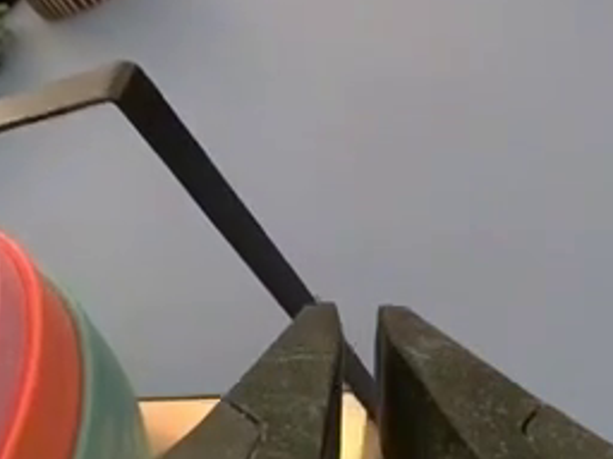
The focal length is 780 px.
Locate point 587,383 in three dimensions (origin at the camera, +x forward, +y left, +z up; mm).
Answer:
(254, -91, -50)

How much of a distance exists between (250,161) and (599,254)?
0.19 metres

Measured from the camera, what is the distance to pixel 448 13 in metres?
0.41

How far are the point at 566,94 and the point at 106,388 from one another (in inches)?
9.50

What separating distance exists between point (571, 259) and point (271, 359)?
22.4cm

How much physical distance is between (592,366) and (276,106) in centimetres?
23.5

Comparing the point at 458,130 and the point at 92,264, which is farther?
the point at 92,264

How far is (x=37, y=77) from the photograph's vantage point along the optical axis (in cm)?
60.0

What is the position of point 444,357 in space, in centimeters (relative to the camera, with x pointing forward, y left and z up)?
(8.6, -1.5, -1.4)

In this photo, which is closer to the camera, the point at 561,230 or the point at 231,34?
the point at 561,230

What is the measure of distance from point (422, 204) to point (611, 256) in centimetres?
8.4

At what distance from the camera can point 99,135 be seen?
50.1 centimetres

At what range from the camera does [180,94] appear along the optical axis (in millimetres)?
486

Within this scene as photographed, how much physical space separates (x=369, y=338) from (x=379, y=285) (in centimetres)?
2.4

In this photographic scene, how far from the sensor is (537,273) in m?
0.29

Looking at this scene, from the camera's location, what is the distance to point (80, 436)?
16.9 cm

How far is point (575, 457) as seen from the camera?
0.211 feet

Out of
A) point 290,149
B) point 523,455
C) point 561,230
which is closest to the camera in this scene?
point 523,455

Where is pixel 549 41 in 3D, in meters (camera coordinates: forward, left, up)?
(0.363, -0.114, 0.088)

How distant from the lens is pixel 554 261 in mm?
288

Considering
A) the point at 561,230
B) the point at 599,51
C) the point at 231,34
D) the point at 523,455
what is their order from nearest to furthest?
the point at 523,455
the point at 561,230
the point at 599,51
the point at 231,34

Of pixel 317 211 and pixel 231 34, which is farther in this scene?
pixel 231 34

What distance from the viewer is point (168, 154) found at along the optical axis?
0.16 metres
